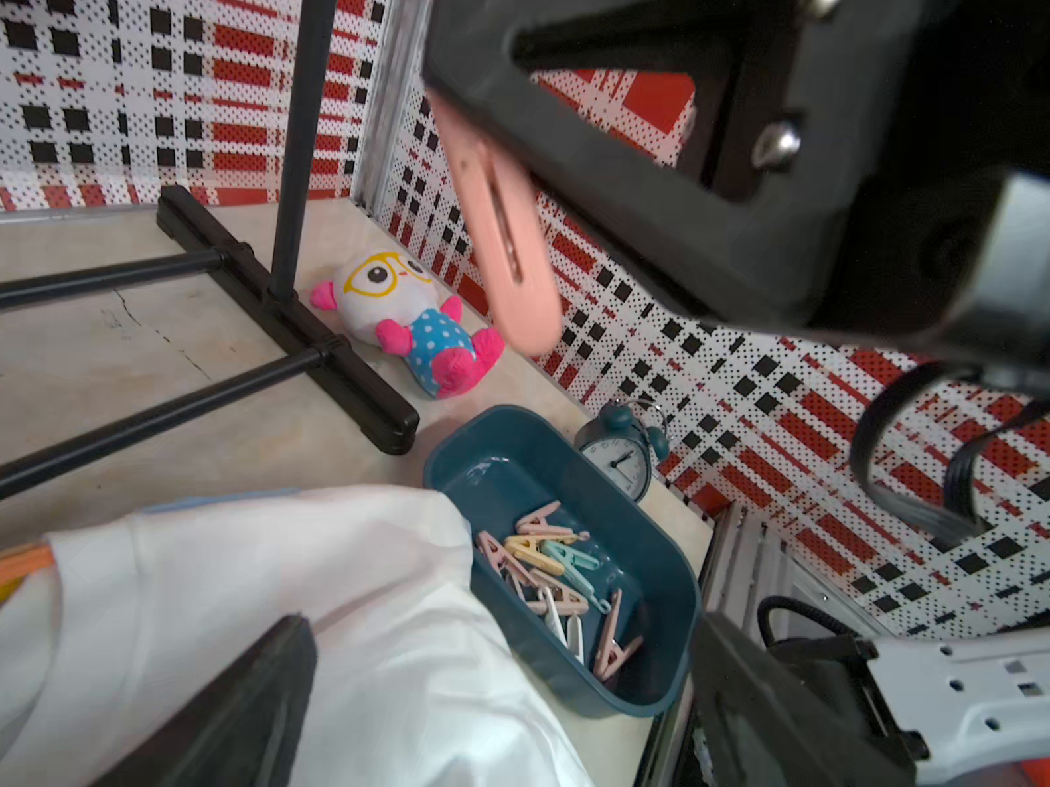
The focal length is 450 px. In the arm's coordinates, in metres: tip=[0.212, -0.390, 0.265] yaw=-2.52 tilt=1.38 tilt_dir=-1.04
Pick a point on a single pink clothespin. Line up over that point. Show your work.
Single pink clothespin: at (504, 252)
Going straight down, the gripper lands at: (386, 762)
Offset right in the image ≈ -0.024 m (as if seen from straight overhead; perspective puts the point's pixel right of the landing spot)
Offset up in the image ≈ 0.043 m
Image right, in the arm's axes = (cos(yaw), sin(yaw)) = (cos(-2.52), sin(-2.52)) = (-0.813, -0.582)
Image up, in the arm's axes = (-sin(yaw), cos(yaw)) = (0.582, -0.813)
Move = offset right × image right + offset up × image up = -0.024 × (-0.813, -0.582) + 0.043 × (0.582, -0.813) = (0.045, -0.021) m
Goal = tip + move = (0.212, -0.390) + (0.045, -0.021) = (0.257, -0.411) m
Distance to move = √(0.045² + (-0.021)²) = 0.050 m
Lined up to begin with (within 0.02 m)? 0.050 ≥ 0.02, so no
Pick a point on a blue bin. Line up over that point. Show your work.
Blue bin: at (476, 458)
Going straight down, the gripper lands at: (386, 762)
Offset right in the image ≈ 0.073 m
Offset up in the image ≈ 0.261 m
Image right, in the arm's axes = (cos(yaw), sin(yaw)) = (cos(-2.52), sin(-2.52)) = (-0.813, -0.582)
Image up, in the arm's axes = (-sin(yaw), cos(yaw)) = (0.582, -0.813)
Move = offset right × image right + offset up × image up = 0.073 × (-0.813, -0.582) + 0.261 × (0.582, -0.813) = (0.093, -0.255) m
Goal = tip + move = (0.212, -0.390) + (0.093, -0.255) = (0.305, -0.645) m
Distance to move = √(0.093² + (-0.255)²) = 0.271 m
Lined up to begin with (within 0.02 m)? 0.271 ≥ 0.02, so no
